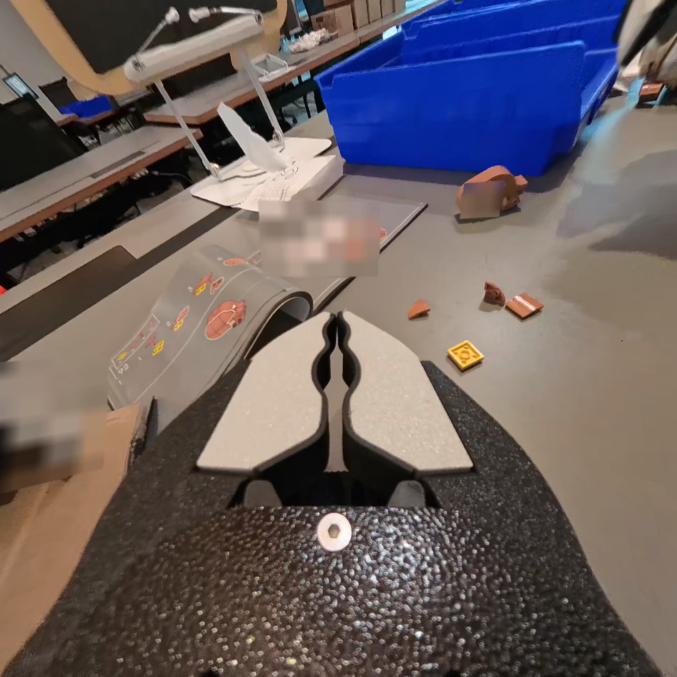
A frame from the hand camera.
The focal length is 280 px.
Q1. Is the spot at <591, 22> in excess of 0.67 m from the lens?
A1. nope

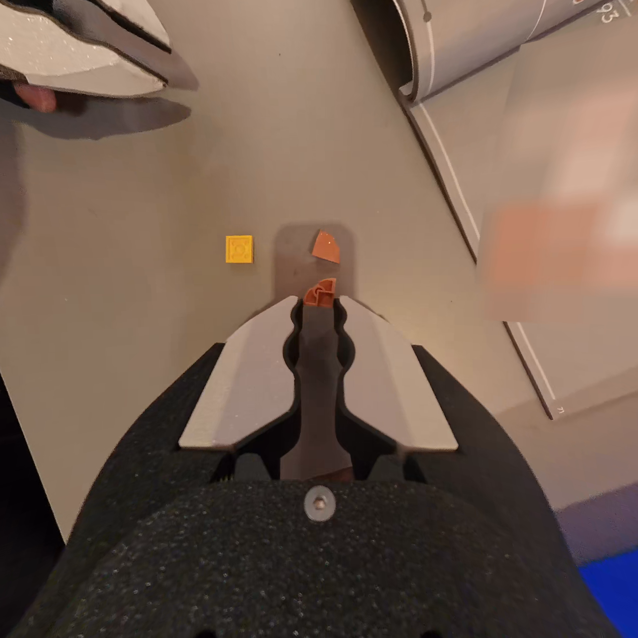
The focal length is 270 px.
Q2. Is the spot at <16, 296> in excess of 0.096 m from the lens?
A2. yep

